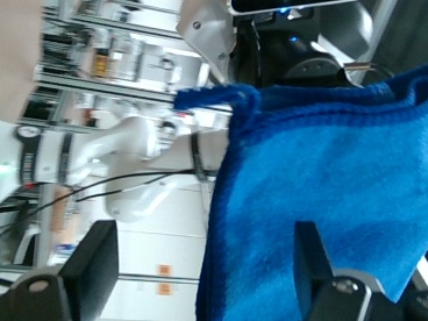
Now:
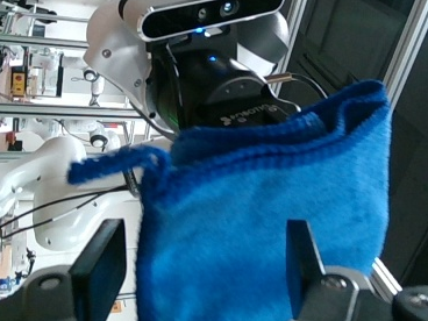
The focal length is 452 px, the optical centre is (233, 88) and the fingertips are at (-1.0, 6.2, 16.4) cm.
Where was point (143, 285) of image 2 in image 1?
[218, 222]
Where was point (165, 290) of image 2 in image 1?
[237, 230]
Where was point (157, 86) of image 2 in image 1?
[239, 61]
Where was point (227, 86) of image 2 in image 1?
[304, 65]
